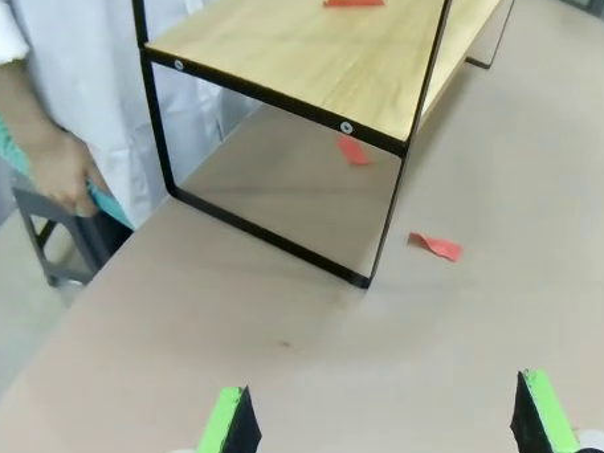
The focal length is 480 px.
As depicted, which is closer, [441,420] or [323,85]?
[323,85]

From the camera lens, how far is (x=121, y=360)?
1.131 feet

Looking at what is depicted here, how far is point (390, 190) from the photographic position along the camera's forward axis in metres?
0.457

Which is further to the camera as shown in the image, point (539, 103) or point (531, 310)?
point (539, 103)

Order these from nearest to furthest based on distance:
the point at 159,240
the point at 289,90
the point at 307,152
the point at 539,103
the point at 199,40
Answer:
the point at 289,90, the point at 199,40, the point at 159,240, the point at 307,152, the point at 539,103

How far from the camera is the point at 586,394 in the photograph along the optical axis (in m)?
0.329

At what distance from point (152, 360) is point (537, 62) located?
643 mm

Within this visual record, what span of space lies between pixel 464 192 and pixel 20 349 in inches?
51.52

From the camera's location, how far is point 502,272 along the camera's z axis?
0.402 meters

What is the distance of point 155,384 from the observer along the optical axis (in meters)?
0.334

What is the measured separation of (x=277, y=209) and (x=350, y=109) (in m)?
0.177

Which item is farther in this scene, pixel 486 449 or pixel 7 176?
pixel 7 176

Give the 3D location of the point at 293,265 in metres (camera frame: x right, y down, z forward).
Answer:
(-0.007, 0.033, 0.402)

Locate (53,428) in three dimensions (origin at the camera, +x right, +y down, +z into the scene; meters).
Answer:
(-0.191, 0.148, 0.308)

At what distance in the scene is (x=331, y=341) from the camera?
1.181ft

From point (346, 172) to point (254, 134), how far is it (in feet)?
0.353

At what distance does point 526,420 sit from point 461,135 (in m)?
0.443

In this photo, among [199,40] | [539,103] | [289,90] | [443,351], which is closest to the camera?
[289,90]

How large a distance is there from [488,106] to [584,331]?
306 millimetres

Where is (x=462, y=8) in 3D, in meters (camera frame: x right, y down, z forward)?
(0.136, -0.193, 0.376)

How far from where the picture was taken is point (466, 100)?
21.86 inches

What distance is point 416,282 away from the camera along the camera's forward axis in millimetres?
394

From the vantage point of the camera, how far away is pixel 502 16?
0.715 m
